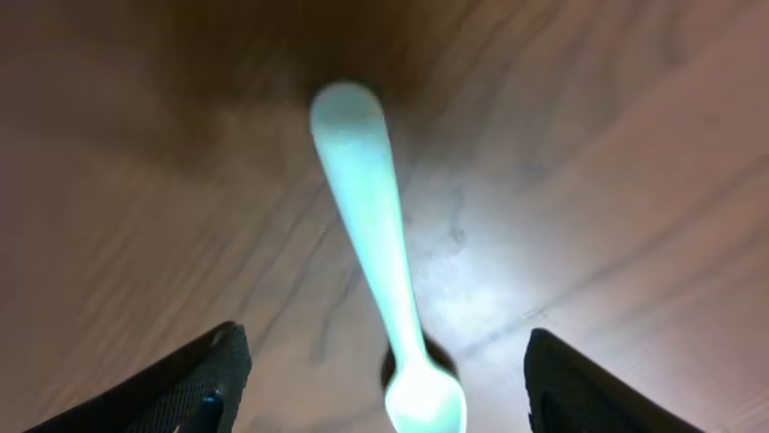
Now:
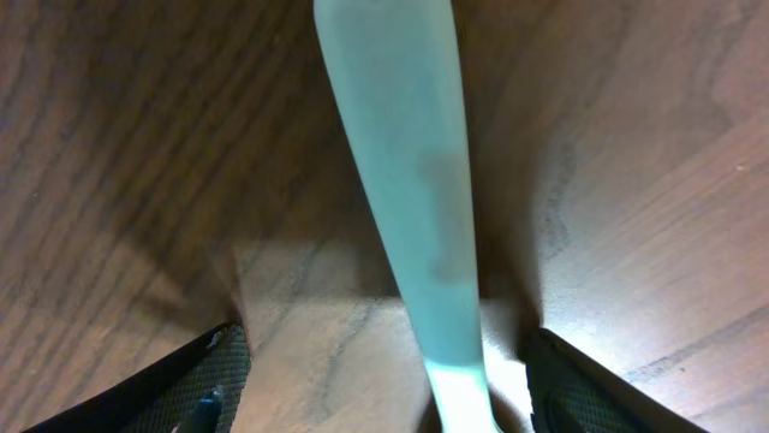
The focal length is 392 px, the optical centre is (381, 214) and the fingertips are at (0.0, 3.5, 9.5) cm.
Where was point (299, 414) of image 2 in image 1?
[304, 359]
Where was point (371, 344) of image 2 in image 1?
[351, 307]
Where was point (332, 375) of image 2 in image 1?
[326, 331]
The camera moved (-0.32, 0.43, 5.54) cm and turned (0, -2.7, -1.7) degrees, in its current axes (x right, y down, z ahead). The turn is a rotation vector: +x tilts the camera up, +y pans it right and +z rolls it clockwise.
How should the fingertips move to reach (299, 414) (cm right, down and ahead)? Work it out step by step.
In image 1: (304, 359)
Lens distortion: small
Without the rotation = (304, 359) rotated by (0, 2.7, 1.7) degrees = (319, 356)
Parallax in y = 356 - 414 = -58 px
Pixels from centre = 356 - 214 = 142 px
Depth = (focal length × move down - pixels from centre × move ahead) / parallax = (392 × 0.43 - 142 × 5.54) / (-58) = (168.56 - 786.68) / (-58) = -618.12 / (-58) = 10.7 cm
Right of the camera = (x - centre x) × depth / focal length = (299 - 381) × 10.7 / 392 = -2.2 cm
Down from the camera = (y - centre y) × depth / focal length = (414 - 214) × 10.7 / 392 = 5.5 cm
From the fingertips = (right, down, depth) - fingertips = (-2.2, 5.5, 10.7) - (0.0, 3.5, 9.5) = (-2.2, 2.0, 1.2) cm
If I closed now, would that point be between the fingertips? no
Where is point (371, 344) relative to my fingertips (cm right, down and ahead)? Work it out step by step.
In image 1: (351, 307)
Lens distortion: small
Without the rotation = (351, 307) rotated by (0, 2.7, 1.7) degrees = (367, 306)
Parallax in y = 306 - 344 = -38 px
Pixels from centre = 306 - 214 = 92 px
Depth = (focal length × move down - pixels from centre × move ahead) / parallax = (392 × 0.43 - 92 × 5.54) / (-38) = (168.56 - 509.68) / (-38) = -341.12 / (-38) = 9.0 cm
Right of the camera = (x - centre x) × depth / focal length = (371 - 381) × 9.0 / 392 = -0.2 cm
Down from the camera = (y - centre y) × depth / focal length = (344 - 214) × 9.0 / 392 = 3.0 cm
From the fingertips = (right, down, depth) - fingertips = (-0.2, 3.0, 9.0) - (0.0, 3.5, 9.5) = (-0.2, -0.5, -0.5) cm
If I closed now, would that point be between the fingertips? yes
